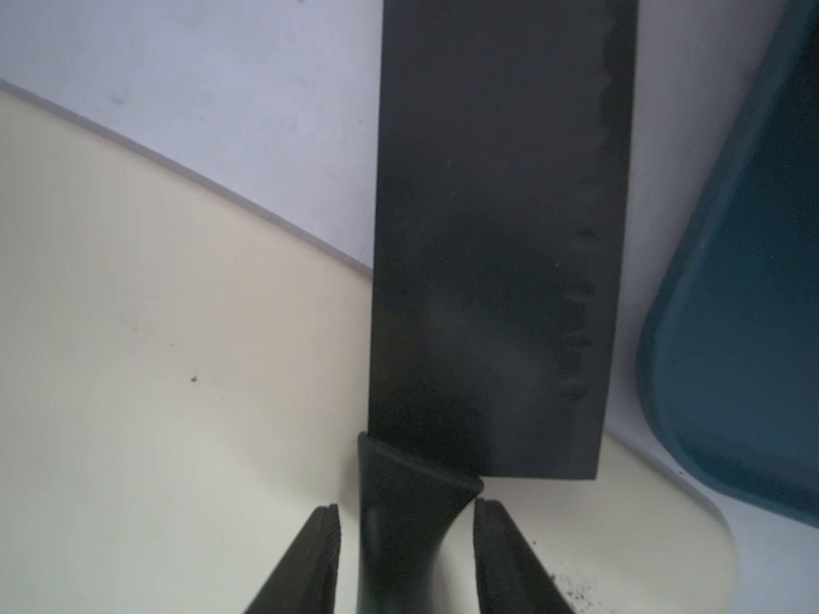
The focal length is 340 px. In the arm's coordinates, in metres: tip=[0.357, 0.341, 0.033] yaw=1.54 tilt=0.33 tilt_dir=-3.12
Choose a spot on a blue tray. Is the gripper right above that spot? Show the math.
Blue tray: at (769, 320)
Where the gripper would land: (379, 497)
Error right in the picture ≈ 0.112 m
Error up in the picture ≈ 0.048 m
Picture right, in the arm's axes = (cos(yaw), sin(yaw)) = (cos(1.54), sin(1.54)) = (0.031, 1.000)
Picture up, in the arm's axes = (-sin(yaw), cos(yaw)) = (-1.000, 0.031)
Move = error right × picture right + error up × picture up = 0.112 × (0.031, 1.000) + 0.048 × (-1.000, 0.031) = (-0.045, 0.113) m
Target = tip + move = (0.357, 0.341) + (-0.045, 0.113) = (0.312, 0.454) m
Length of the move = √((-0.045)² + 0.113²) = 0.122 m
Lined up (within 0.02 m)? 0.122 ≥ 0.02, so no
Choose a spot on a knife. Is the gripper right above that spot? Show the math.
Knife: at (492, 240)
Where the gripper would land: (379, 497)
Error right in the picture ≈ 0.031 m
Error up in the picture ≈ 0.069 m
Picture right, in the arm's axes = (cos(yaw), sin(yaw)) = (cos(1.54), sin(1.54)) = (0.031, 1.000)
Picture up, in the arm's axes = (-sin(yaw), cos(yaw)) = (-1.000, 0.031)
Move = error right × picture right + error up × picture up = 0.031 × (0.031, 1.000) + 0.069 × (-1.000, 0.031) = (-0.068, 0.033) m
Target = tip + move = (0.357, 0.341) + (-0.068, 0.033) = (0.289, 0.374) m
Length of the move = √((-0.068)² + 0.033²) = 0.076 m
Lined up (within 0.02 m)? 0.076 ≥ 0.02, so no
